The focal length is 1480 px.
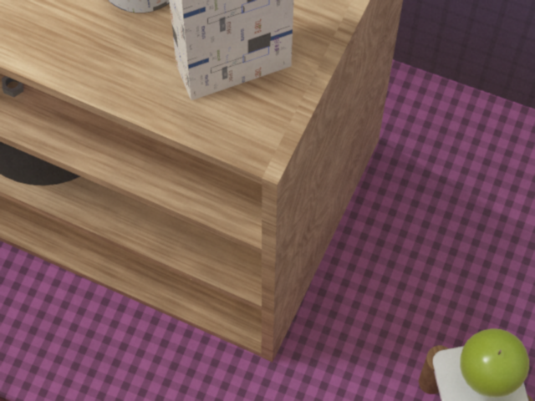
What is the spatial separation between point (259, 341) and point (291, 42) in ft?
1.75

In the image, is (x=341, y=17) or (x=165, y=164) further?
(x=165, y=164)

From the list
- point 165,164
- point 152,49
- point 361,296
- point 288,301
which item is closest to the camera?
point 152,49

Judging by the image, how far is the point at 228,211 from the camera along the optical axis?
53.92 inches

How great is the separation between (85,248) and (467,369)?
0.47 m

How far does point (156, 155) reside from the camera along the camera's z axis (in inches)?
54.78

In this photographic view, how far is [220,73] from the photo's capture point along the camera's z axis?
3.967ft

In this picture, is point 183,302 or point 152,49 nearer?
point 152,49

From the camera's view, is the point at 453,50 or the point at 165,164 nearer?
the point at 165,164

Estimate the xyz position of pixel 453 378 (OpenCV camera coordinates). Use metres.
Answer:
(0.196, 0.187, 1.562)

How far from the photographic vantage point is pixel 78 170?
138.6 cm

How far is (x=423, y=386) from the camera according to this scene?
1.64 m

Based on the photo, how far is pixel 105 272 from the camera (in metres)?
1.69

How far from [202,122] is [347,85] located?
0.18 m

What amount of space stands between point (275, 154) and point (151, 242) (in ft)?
1.15

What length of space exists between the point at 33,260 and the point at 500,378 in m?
0.56

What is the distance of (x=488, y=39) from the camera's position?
2.15 meters

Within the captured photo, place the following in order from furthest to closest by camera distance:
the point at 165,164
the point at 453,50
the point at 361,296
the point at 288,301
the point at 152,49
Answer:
the point at 453,50
the point at 361,296
the point at 288,301
the point at 165,164
the point at 152,49

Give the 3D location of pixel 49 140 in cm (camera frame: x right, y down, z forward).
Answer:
(-20.5, -5.6, 139.7)

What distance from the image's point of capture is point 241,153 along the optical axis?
1216 mm

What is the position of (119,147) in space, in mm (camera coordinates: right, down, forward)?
(-140, -50, 1395)

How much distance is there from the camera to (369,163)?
5.769 ft

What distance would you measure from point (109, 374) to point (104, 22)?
1.721 feet
